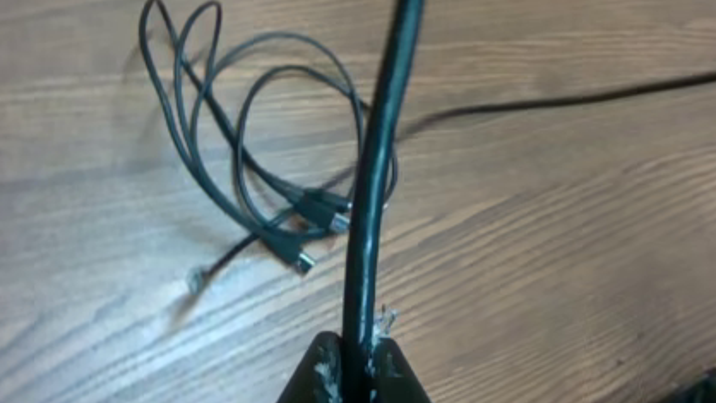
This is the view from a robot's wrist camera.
i need the depth for the surface at [228, 247]
Answer in centimetres. Leave out the unit.
Answer: 40.0
i need the depth for the surface at [105, 251]
Answer in centimetres. Leave out the unit.
Answer: 37.1
i need the depth for the surface at [208, 249]
Answer in centimetres. Leave out the unit.
Answer: 39.4
i need the depth for the surface at [583, 78]
Answer in centimetres. Leave out the unit.
Answer: 59.6
i need the depth for the surface at [225, 184]
Answer in centimetres. Leave out the unit.
Answer: 41.4
i need the depth for the surface at [250, 162]
Answer in centimetres. Leave out the unit.
Answer: 42.7
From the viewpoint of this shot, is the surface at [79, 220] under 54 cm away? True or false?
Answer: true
How far is it from the surface at [228, 247] over to the surface at [583, 78]? Answer in centimetres. Leave out the unit.
Answer: 42.4
